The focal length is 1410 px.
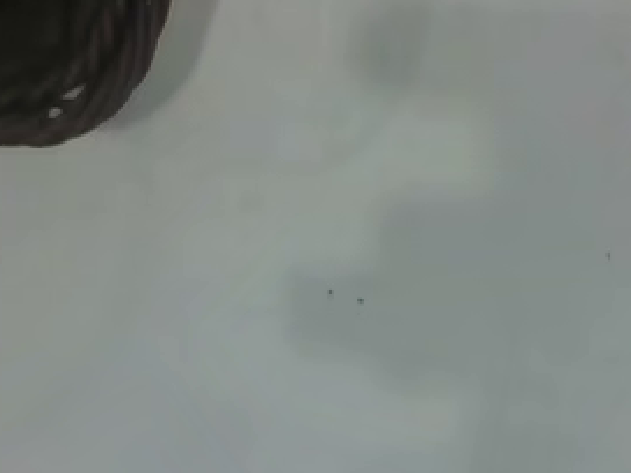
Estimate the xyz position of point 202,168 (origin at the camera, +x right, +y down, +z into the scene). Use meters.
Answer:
(-0.035, -0.021, 0.441)

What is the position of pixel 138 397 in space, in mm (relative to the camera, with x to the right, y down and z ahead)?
(-57, 52, 449)

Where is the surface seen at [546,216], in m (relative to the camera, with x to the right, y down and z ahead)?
(0.072, -0.006, 0.444)

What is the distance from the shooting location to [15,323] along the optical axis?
1.464 ft

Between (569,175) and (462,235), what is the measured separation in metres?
0.04

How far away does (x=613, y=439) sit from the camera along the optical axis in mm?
452

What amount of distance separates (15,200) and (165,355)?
0.223 ft

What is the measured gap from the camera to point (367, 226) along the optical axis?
44.3cm

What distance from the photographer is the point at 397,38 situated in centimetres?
43.7

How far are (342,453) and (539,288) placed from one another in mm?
82

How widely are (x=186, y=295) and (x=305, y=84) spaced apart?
0.08 metres

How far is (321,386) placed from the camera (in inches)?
17.69

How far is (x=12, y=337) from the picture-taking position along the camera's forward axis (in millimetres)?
447

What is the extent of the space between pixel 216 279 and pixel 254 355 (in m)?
0.03

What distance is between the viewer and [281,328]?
0.45 meters

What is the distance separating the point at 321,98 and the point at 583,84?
0.08 meters

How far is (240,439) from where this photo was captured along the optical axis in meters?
0.45

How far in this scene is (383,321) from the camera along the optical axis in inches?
17.59
